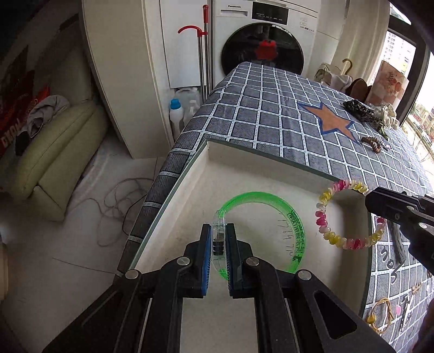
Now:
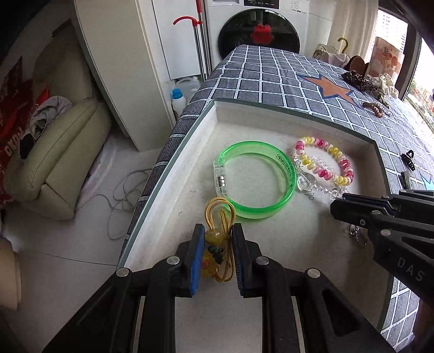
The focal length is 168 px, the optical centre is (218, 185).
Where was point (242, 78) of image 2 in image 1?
[240, 106]
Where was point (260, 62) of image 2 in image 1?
[261, 85]
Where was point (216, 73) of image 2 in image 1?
[214, 98]
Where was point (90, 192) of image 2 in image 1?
[81, 195]
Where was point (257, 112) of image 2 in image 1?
[249, 158]
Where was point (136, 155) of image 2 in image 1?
[129, 162]
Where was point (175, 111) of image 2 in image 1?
[171, 122]
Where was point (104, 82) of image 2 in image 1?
[103, 87]
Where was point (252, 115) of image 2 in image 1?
[244, 160]
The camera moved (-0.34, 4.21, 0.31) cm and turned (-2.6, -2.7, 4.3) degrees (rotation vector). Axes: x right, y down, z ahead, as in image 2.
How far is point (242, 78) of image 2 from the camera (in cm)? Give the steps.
Match in image 1: (240, 106)
Lens distortion: too large to triangulate
Estimated depth ≈ 26.8 cm
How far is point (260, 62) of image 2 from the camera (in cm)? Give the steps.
Match in image 1: (261, 85)
Lens distortion: too large to triangulate
Estimated depth ≈ 32.3 cm
